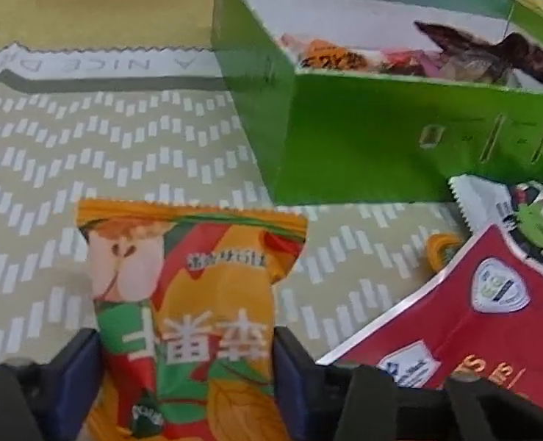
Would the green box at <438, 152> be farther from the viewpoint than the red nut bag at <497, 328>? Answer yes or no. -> yes
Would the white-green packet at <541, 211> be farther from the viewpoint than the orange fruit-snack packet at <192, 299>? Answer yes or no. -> yes
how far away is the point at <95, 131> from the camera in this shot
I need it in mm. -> 292 millimeters
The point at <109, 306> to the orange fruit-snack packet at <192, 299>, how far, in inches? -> 0.9 inches
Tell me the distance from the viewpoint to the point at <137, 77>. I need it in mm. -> 351 millimeters
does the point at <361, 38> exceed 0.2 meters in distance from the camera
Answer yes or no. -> yes
